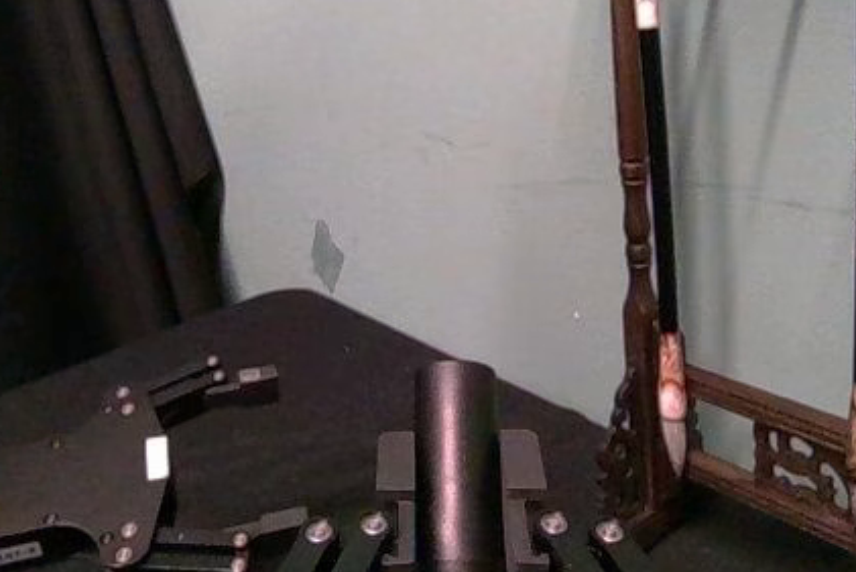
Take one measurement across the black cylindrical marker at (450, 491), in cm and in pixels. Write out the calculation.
Physical size ≈ 1.5 cm
Opposite edges: (415, 491), (501, 491)
Apparent size = 501 - 415 = 86 px
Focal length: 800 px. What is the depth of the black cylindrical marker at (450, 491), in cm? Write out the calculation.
Distance from the camera = focal length * physical size / apparent size = 800 * 1.5 / 86 = 14.0 cm
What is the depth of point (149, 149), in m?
0.920
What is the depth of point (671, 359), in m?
0.356
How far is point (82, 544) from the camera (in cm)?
30.7
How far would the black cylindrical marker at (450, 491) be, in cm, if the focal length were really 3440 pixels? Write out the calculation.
Distance from the camera = focal length * physical size / apparent size = 3440 * 1.5 / 86 = 60.0 cm
